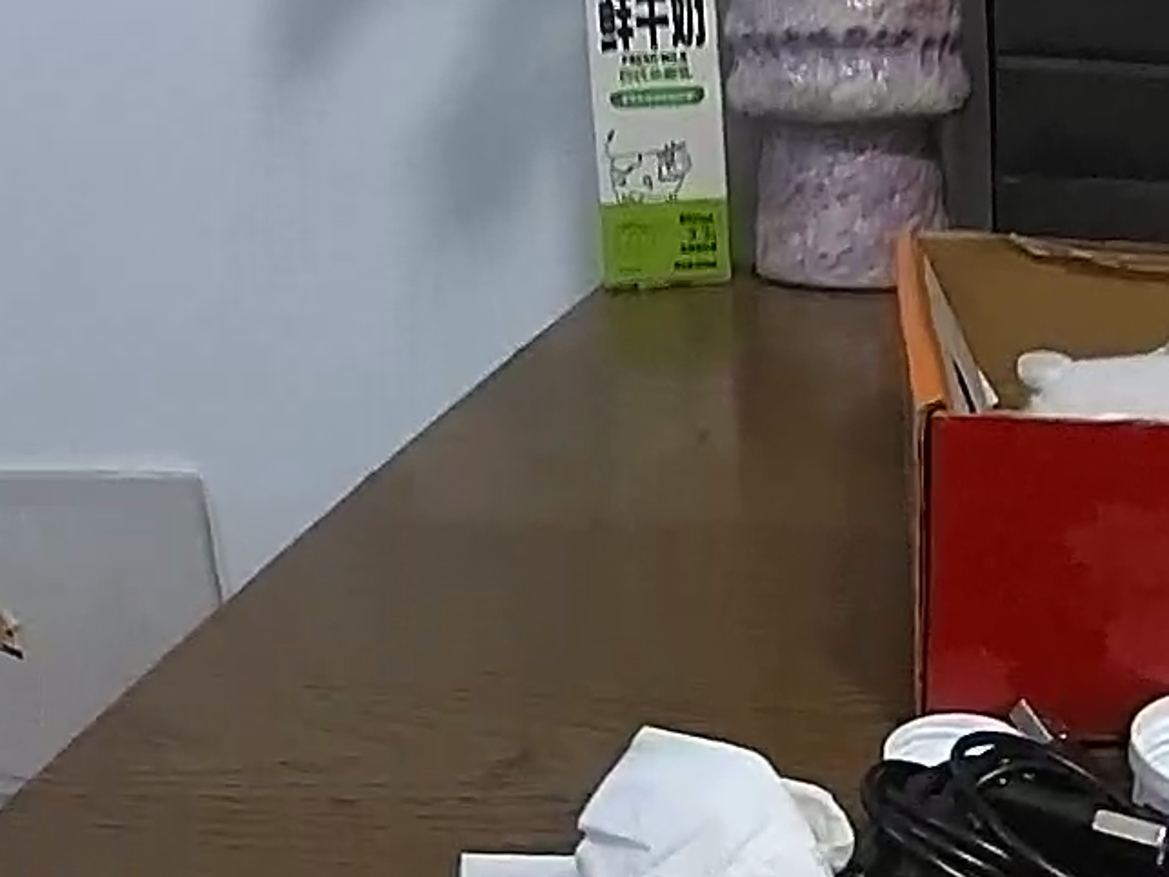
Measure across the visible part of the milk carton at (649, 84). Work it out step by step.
Physical size ≈ 7.1 cm
Endpoints: (592, 88), (721, 80)
Size in the image = √((721 − 592)² + (88 − 80)²) = 129 px
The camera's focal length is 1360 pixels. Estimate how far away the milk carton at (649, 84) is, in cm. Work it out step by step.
Depth = focal length × physical size / size in the image = 1360 × 7.1 / 129 = 74.9 cm
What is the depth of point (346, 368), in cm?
94.8
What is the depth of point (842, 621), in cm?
34.2
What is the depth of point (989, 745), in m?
0.24
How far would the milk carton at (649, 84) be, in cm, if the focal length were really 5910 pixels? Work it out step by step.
Depth = focal length × physical size / size in the image = 5910 × 7.1 / 129 = 325.3 cm
